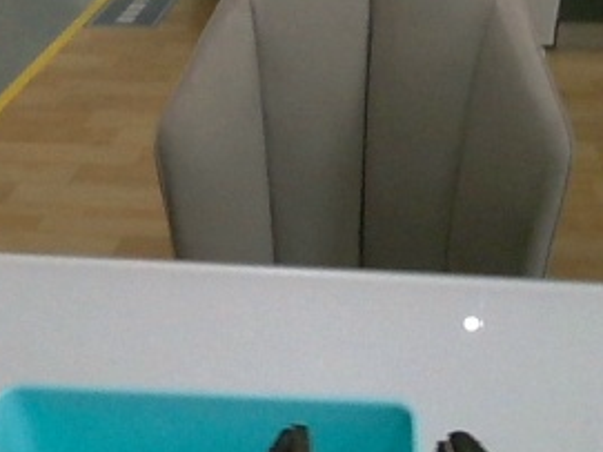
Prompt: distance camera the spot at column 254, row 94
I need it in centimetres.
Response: 98.4 centimetres

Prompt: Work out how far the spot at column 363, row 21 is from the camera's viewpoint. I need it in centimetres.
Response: 96.5 centimetres

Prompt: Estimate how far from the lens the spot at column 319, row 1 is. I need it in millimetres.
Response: 957 millimetres

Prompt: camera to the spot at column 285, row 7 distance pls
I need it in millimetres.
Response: 959 millimetres

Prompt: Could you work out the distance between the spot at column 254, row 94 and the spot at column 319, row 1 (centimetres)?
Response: 12.1 centimetres

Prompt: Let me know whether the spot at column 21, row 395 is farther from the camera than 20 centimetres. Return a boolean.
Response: true

